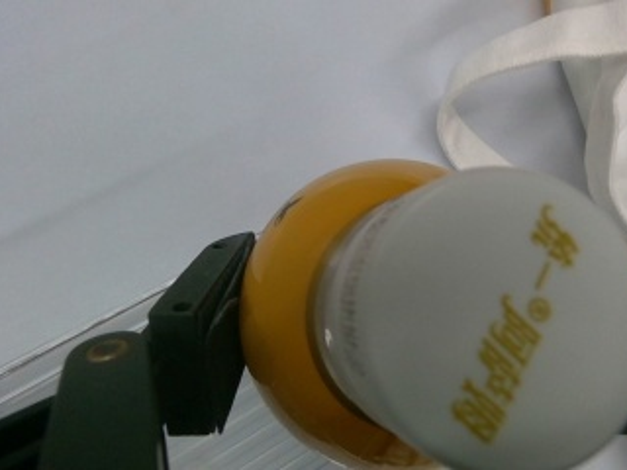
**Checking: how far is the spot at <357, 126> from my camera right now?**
22.4cm

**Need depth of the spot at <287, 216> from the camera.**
8.2cm

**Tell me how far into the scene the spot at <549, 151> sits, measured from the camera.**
23.3cm

